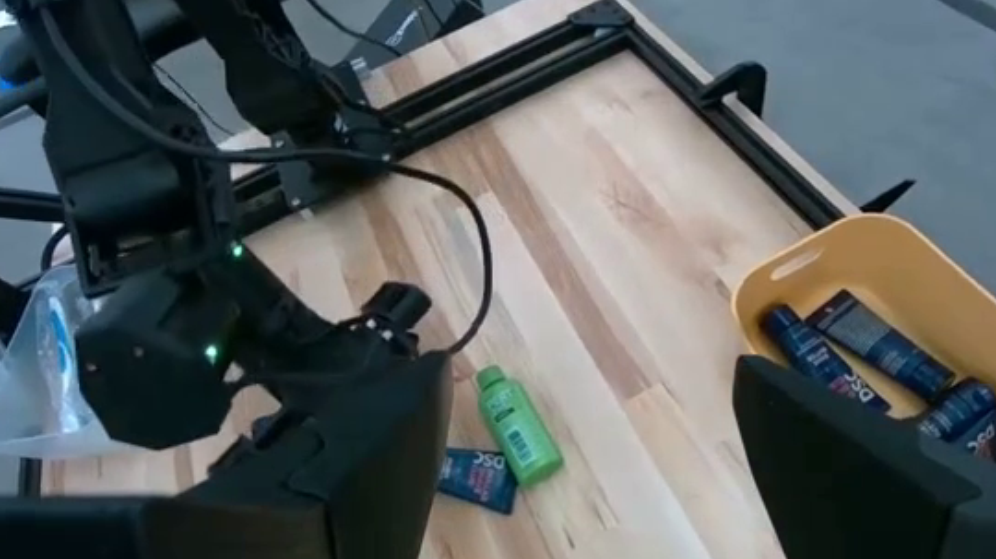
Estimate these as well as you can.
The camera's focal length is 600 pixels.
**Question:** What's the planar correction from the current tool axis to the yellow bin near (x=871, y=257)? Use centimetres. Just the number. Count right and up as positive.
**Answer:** (24.4, -9.2)

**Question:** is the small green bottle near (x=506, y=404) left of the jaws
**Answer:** Yes

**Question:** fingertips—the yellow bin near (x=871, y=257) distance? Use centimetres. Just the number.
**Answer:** 42.7

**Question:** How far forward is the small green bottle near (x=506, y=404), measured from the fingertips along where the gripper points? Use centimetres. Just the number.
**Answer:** 30.9

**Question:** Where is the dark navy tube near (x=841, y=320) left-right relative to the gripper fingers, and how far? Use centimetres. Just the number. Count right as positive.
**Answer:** 22.5

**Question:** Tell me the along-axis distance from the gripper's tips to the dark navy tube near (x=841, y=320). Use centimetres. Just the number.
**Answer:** 32.8

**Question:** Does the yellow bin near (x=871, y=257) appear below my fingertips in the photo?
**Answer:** No

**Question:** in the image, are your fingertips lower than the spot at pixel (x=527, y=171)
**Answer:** Yes

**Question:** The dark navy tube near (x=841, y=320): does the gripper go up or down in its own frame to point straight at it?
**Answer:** down

